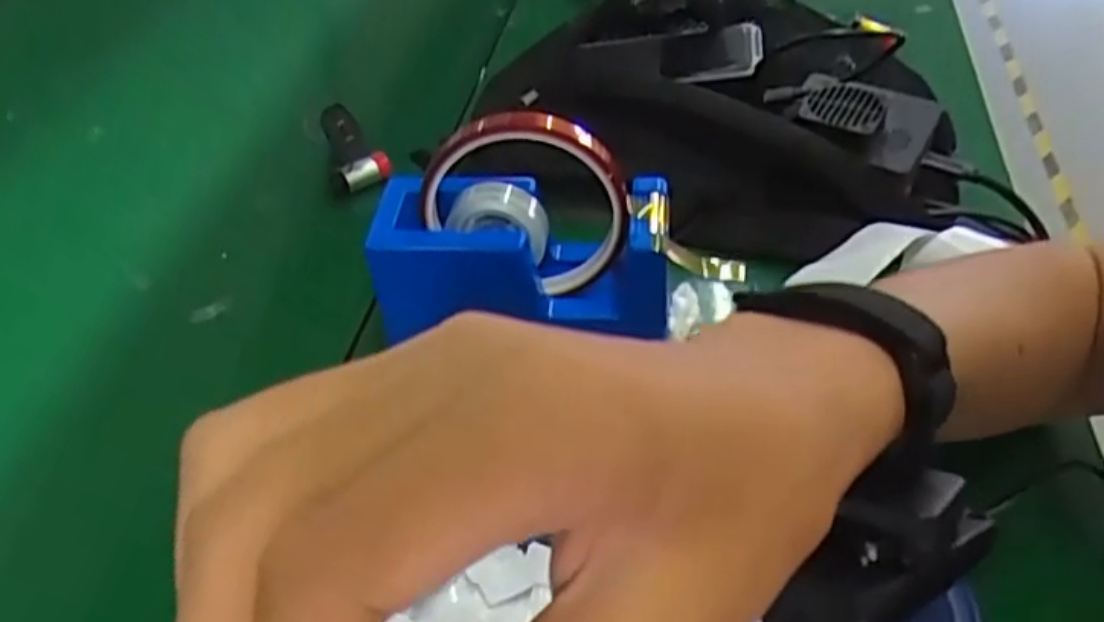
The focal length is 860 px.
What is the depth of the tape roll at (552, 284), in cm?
36.3
